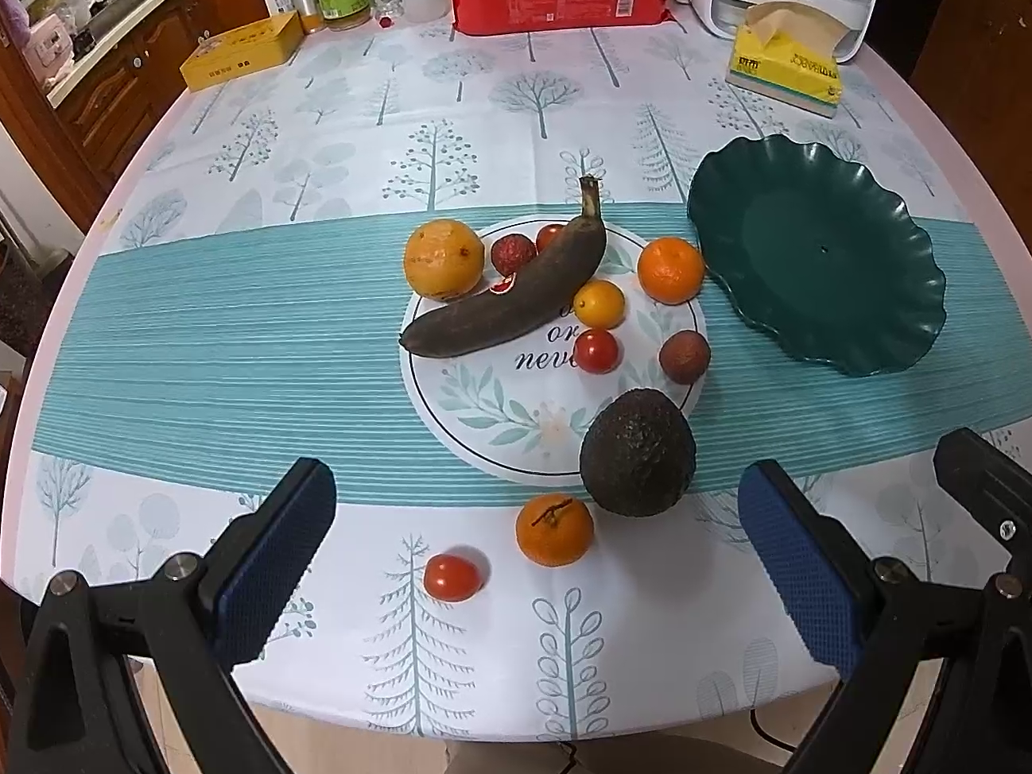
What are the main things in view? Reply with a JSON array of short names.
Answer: ["dark banana", "avocado", "orange fruits", "small red tomatoes", "small yellow fruit", "round reddish-brown fruits", "dark green wavy-edged dish", "yellow tissue pack", "yellow box", "red package"]
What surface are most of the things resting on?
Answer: A table with a tree-patterned tablecloth
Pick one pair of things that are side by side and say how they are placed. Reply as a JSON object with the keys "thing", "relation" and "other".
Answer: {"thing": "orange fruit with a stem", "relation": "next to", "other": "avocado"}
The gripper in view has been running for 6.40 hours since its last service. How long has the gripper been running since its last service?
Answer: The gripper has been running for 6.40 hours since its last service.
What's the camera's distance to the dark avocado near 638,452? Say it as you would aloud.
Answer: twenty-two centimetres
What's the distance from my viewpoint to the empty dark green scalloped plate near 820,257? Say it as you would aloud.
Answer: thirty-four centimetres
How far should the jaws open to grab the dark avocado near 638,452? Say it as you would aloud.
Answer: six centimetres
